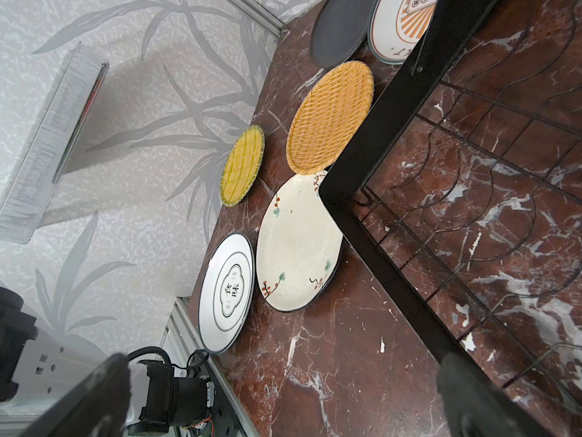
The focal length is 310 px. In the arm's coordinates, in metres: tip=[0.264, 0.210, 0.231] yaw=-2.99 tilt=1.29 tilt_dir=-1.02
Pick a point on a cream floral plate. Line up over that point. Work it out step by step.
Cream floral plate: at (297, 242)
Where the gripper would land: (544, 397)
Offset right in the picture ≈ -0.231 m
Offset up in the picture ≈ 0.196 m
Picture right, in the arm's axes = (cos(yaw), sin(yaw)) = (cos(-2.99), sin(-2.99)) = (-0.989, -0.151)
Picture up, in the arm's axes = (-sin(yaw), cos(yaw)) = (0.151, -0.989)
Move = offset right · picture right + offset up · picture up = -0.231 · (-0.989, -0.151) + 0.196 · (0.151, -0.989) = (0.258, -0.159) m
Goal = tip + move = (0.264, 0.210) + (0.258, -0.159) = (0.522, 0.051) m
Length of the move = √(0.258² + (-0.159)²) = 0.303 m
Lined up to begin with (within 0.02 m)? 0.303 ≥ 0.02, so no
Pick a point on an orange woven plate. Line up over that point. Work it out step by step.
Orange woven plate: at (331, 118)
Where the gripper would land: (544, 397)
Offset right in the picture ≈ -0.131 m
Offset up in the picture ≈ 0.356 m
Picture right, in the arm's axes = (cos(yaw), sin(yaw)) = (cos(-2.99), sin(-2.99)) = (-0.989, -0.151)
Picture up, in the arm's axes = (-sin(yaw), cos(yaw)) = (0.151, -0.989)
Move = offset right · picture right + offset up · picture up = -0.131 · (-0.989, -0.151) + 0.356 · (0.151, -0.989) = (0.183, -0.332) m
Goal = tip + move = (0.264, 0.210) + (0.183, -0.332) = (0.447, -0.122) m
Length of the move = √(0.183² + (-0.332)²) = 0.379 m
Lined up to begin with (within 0.02 m)? 0.379 ≥ 0.02, so no
